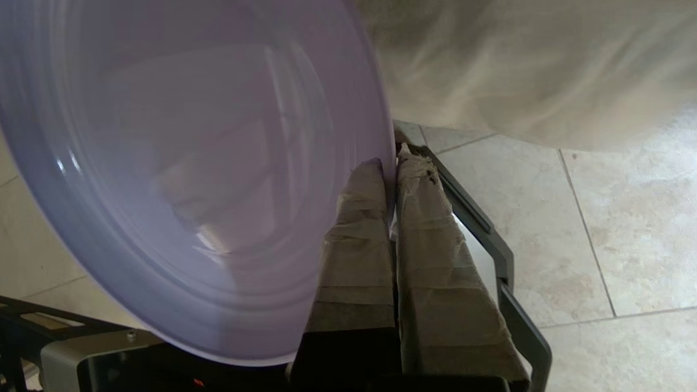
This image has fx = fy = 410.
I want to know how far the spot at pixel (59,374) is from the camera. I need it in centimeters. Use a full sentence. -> The distance between the lens and the spot at pixel (59,374) is 38.9 centimeters.
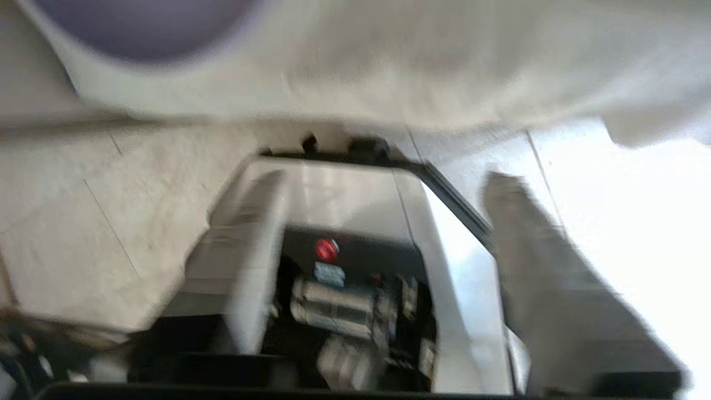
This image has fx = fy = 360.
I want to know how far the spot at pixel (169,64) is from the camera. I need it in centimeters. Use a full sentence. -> The distance between the lens and the spot at pixel (169,64) is 20.6 centimeters.
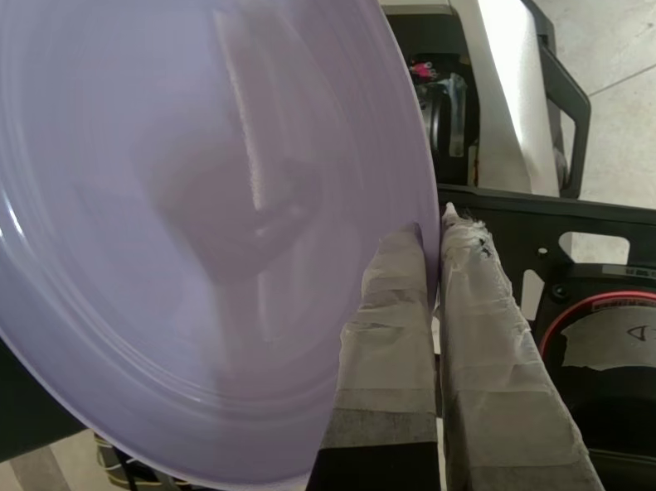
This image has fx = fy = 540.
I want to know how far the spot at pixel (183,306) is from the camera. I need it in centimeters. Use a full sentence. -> The distance between the lens and the spot at pixel (183,306) is 22.7 centimeters.
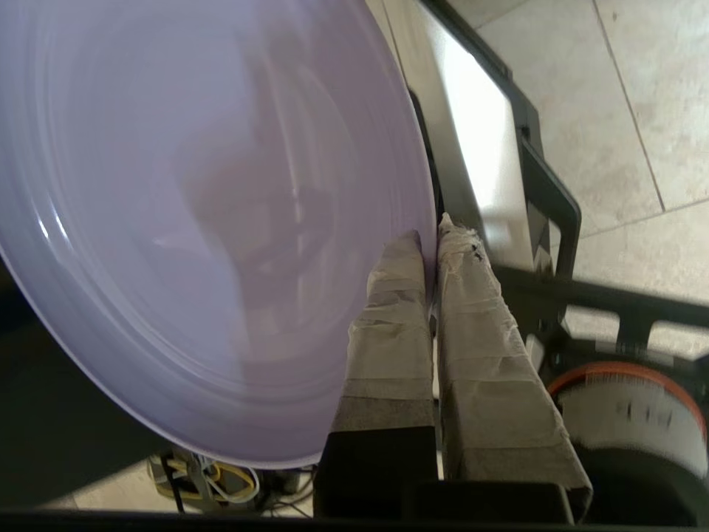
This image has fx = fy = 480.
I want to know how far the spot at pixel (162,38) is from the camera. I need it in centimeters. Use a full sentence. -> The distance between the lens and the spot at pixel (162,38) is 18.4 centimeters.
